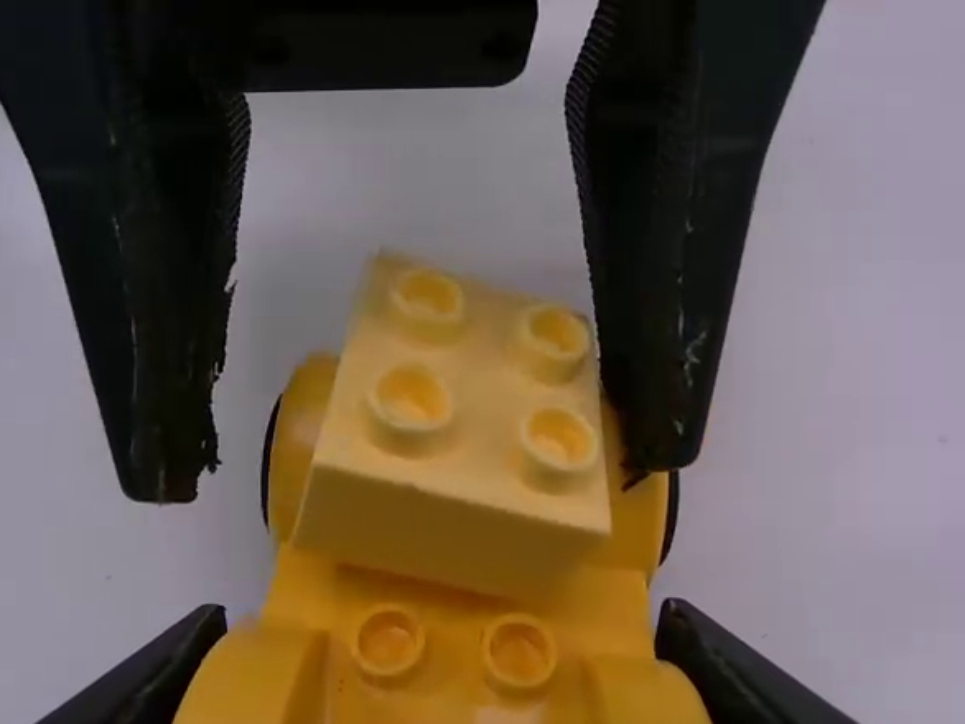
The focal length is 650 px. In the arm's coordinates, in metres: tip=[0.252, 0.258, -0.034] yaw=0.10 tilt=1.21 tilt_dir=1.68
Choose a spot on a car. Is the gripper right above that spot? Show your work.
Car: at (455, 693)
Going straight down, the gripper lands at: (444, 639)
Offset right in the image ~ 0.002 m
Offset up in the image ~ -0.013 m
Image right, in the arm's axes = (cos(yaw), sin(yaw)) = (cos(0.10), sin(0.10)) = (0.995, 0.100)
Image up, in the arm's axes = (-sin(yaw), cos(yaw)) = (-0.100, 0.995)
Move = offset right * image right + offset up * image up = 0.002 * (0.995, 0.100) + (-0.013) * (-0.100, 0.995) = (0.003, -0.013) m
Goal = tip + move = (0.252, 0.258) + (0.003, -0.013) = (0.255, 0.245) m
Distance to move = sqrt(0.003**2 + (-0.013)**2) = 0.013 m
Lined up (within 0.02 m)? 0.013 < 0.02, so yes
